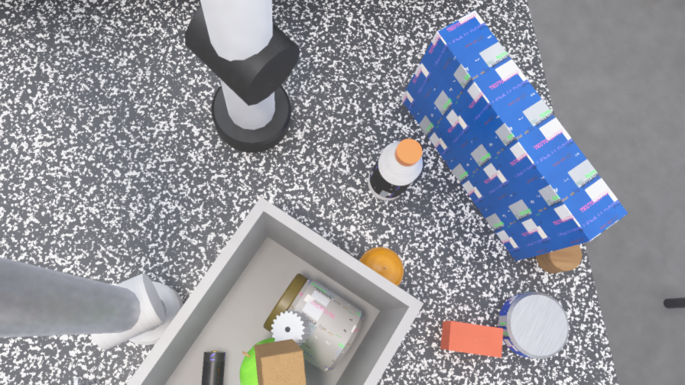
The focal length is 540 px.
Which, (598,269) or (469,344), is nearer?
(469,344)

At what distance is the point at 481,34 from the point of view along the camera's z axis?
60.9cm

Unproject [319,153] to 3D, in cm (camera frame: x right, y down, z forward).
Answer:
(-3.2, -5.5, 75.2)

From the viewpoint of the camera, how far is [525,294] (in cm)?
70.3

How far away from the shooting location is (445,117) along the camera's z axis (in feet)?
2.28

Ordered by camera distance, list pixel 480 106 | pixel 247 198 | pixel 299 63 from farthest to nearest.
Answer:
pixel 299 63
pixel 247 198
pixel 480 106

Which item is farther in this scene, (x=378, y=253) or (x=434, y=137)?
(x=434, y=137)

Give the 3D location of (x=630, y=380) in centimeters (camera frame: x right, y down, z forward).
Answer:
(77.8, 50.7, 144.8)

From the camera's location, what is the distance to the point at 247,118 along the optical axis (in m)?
0.68

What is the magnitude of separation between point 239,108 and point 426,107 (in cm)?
25.2

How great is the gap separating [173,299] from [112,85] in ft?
1.03

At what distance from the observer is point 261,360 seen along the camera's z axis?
1.663 feet

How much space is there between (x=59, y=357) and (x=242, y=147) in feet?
1.12

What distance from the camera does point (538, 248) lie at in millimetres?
669

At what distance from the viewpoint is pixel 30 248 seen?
0.68 meters

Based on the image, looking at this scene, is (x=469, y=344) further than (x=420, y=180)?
No

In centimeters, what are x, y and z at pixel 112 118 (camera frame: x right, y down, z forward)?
(-31.4, -10.1, 73.1)

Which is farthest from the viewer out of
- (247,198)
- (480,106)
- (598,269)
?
(598,269)

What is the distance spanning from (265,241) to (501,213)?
0.31 meters

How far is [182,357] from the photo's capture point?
2.153ft

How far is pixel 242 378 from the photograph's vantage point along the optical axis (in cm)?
58.3

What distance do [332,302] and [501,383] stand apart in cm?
26.3

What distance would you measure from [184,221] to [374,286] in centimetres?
29.0
